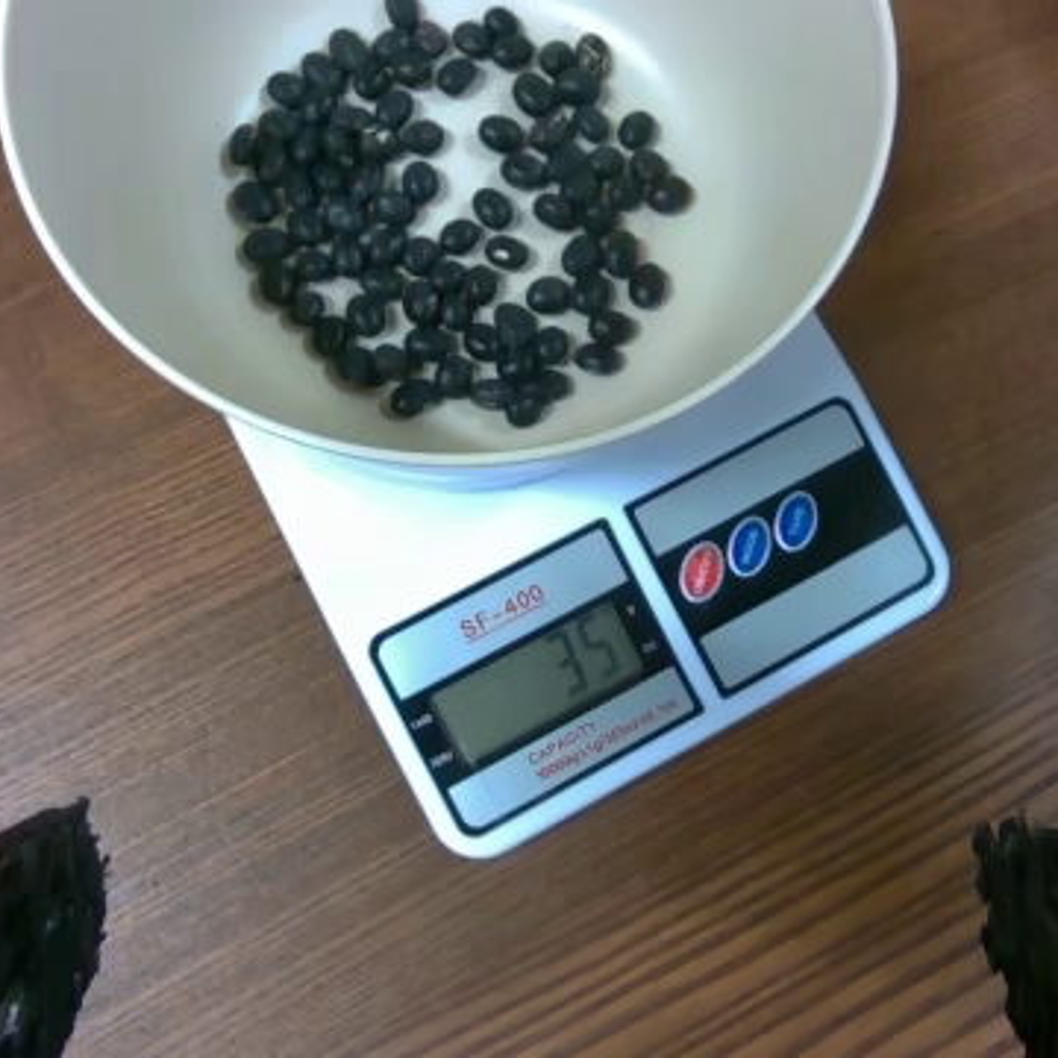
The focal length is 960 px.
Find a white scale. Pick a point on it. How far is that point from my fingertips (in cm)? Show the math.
Where the fingertips would meet: pixel (558, 869), depth ≈ 9.5 cm
White scale: pixel (586, 612), depth ≈ 24.2 cm
Forward = object depth - fingertip depth = 24.2 - 9.5 = 14.7 cm
Right of the fingertips ≈ 0.5 cm
Down from the fingertips ≈ -1.3 cm
Total distance = √(forward² + right² + down²) = √(14.7² + 0.5² + (-1.3)²) = 14.8 cm
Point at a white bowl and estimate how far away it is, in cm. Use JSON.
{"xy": [130, 74], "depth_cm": 20.5}
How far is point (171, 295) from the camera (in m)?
0.20
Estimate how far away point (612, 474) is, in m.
0.25
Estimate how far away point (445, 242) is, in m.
0.23
